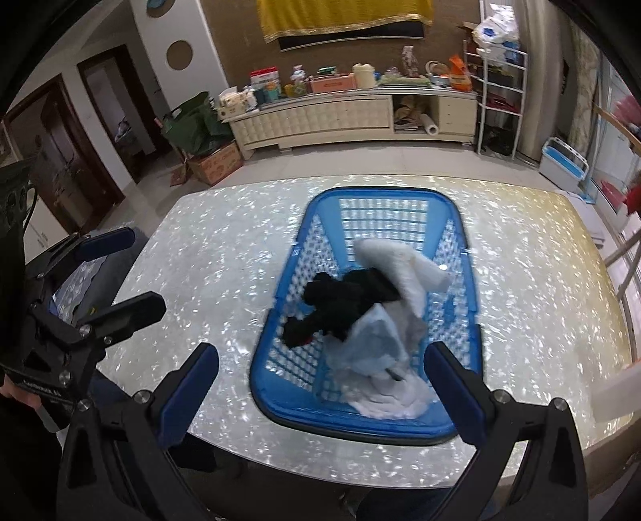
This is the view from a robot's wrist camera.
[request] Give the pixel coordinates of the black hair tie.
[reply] Not found.
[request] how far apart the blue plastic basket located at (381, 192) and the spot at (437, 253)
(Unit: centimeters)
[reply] 10.8 cm.
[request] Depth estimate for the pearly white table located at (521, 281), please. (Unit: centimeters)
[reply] 30.2 cm.
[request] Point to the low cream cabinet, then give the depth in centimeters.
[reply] (341, 116), 136.9 cm
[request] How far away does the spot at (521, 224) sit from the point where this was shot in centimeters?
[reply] 36.6 cm.
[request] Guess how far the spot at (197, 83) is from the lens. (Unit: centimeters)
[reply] 143.8 cm.
